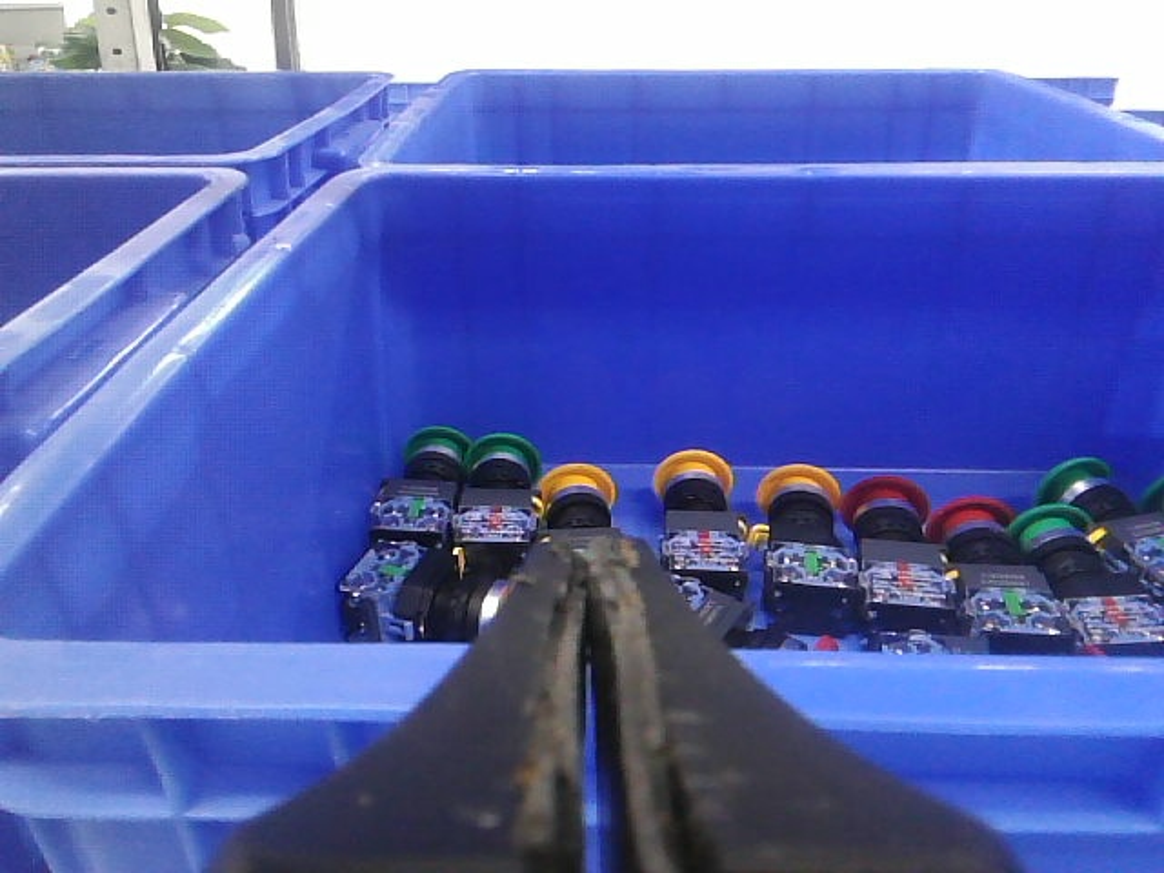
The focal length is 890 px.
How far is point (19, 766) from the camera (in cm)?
15.3
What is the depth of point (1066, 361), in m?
0.439
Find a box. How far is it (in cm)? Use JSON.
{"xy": [870, 117], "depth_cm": 68.3}
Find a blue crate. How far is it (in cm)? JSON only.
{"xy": [952, 326], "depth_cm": 43.2}
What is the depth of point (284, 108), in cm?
68.8
